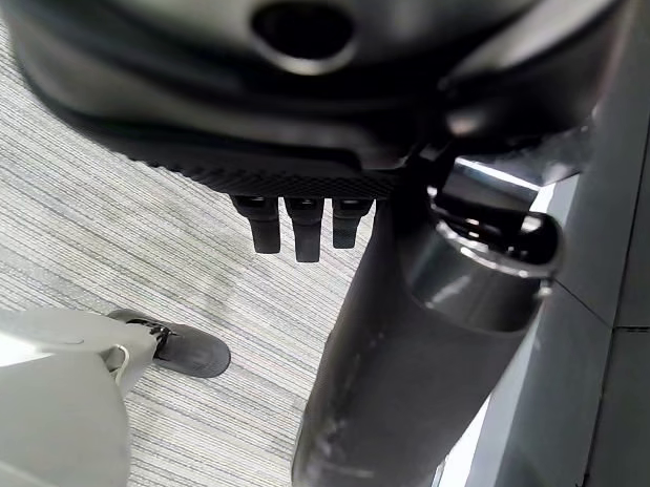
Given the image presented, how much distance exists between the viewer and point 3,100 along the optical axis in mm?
478

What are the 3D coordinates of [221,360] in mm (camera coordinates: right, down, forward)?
(-154, 175, 479)

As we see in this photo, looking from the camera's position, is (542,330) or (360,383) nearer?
(360,383)

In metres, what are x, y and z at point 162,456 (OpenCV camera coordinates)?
(-0.246, 0.323, 0.487)

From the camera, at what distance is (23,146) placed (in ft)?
1.57

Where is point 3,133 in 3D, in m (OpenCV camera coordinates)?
(-0.450, -0.153, 0.472)

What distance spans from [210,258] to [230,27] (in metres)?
0.54

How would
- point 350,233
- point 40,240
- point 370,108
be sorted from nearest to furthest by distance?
point 370,108, point 350,233, point 40,240

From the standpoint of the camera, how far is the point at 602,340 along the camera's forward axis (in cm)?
64.2

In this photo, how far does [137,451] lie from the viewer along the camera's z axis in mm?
478

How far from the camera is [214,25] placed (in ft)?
0.14

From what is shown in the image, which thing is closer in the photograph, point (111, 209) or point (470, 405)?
point (470, 405)

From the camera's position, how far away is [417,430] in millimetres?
68

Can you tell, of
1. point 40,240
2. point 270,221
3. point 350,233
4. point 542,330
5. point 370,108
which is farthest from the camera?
point 542,330

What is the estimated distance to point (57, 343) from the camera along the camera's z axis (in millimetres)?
222

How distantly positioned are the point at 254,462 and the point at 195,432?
0.364ft

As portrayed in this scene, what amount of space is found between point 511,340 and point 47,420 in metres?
0.16

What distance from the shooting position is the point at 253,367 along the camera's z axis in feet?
1.79

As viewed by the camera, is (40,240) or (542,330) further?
(542,330)

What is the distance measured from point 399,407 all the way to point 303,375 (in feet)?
1.80

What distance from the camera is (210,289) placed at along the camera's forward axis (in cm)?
53.9

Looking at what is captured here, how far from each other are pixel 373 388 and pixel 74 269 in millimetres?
556

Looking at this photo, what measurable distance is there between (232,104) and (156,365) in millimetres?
551
